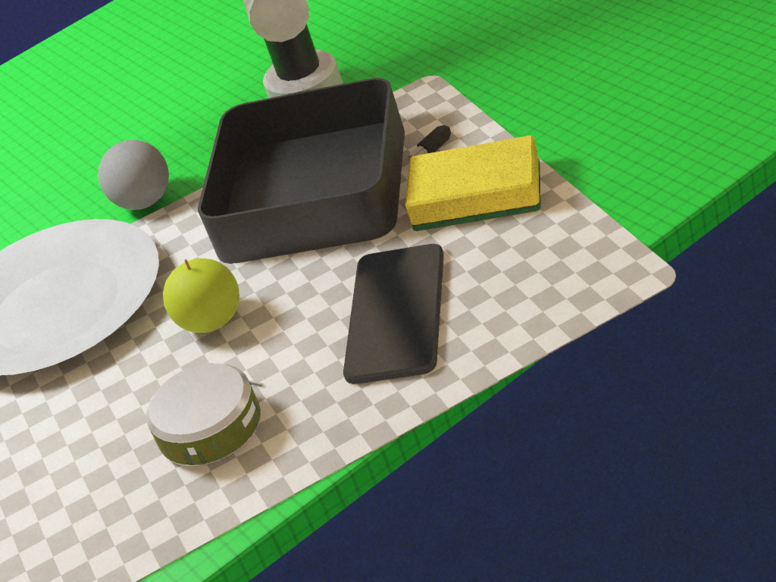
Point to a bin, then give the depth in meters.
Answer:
(303, 167), 1.429 meters

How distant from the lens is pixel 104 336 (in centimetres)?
128.1

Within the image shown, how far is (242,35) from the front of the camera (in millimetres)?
1670

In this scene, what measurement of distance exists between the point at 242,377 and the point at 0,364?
0.255 meters

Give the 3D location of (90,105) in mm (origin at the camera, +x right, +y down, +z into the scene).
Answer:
(-324, -202, 1638)

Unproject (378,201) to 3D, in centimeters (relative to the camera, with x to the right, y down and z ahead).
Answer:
(-0.8, -7.7, 129.9)

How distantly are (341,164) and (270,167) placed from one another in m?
0.074

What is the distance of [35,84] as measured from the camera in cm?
171.0

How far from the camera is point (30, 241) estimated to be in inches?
56.21

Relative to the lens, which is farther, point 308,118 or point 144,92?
point 144,92

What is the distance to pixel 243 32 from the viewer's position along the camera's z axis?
1.673 metres

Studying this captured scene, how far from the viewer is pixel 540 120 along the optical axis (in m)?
1.392

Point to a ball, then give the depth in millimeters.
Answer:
(133,174), 1406 millimeters

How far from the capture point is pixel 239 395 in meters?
1.153

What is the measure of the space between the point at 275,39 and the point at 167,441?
18.75 inches

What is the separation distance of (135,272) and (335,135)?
244mm

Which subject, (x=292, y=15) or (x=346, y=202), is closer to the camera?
(x=346, y=202)

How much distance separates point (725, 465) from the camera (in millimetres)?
2261

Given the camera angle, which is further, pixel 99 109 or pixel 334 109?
pixel 99 109
